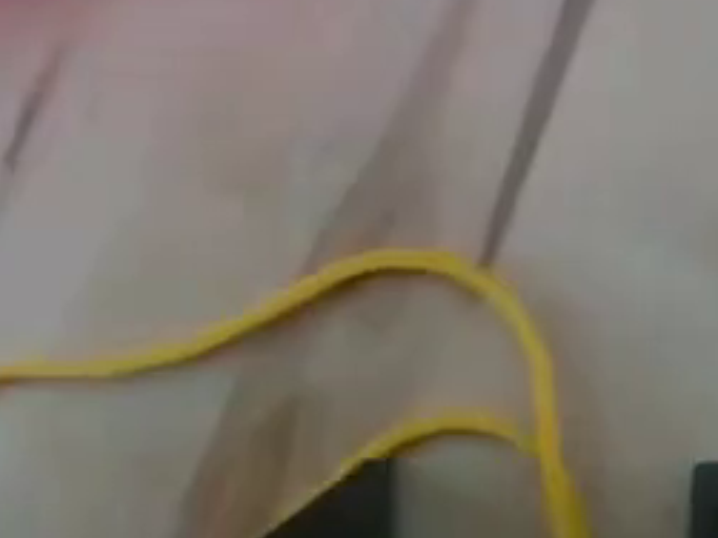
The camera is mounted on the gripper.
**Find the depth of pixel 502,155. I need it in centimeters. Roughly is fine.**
I'd estimate 10 cm.

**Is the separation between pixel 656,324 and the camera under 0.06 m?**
No

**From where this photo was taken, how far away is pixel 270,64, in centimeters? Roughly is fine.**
About 11 cm.

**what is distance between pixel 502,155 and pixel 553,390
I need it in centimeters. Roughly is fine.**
I'd say 3 cm.

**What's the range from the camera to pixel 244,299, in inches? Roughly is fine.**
I'd estimate 4 in.

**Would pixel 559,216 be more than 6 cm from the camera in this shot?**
Yes

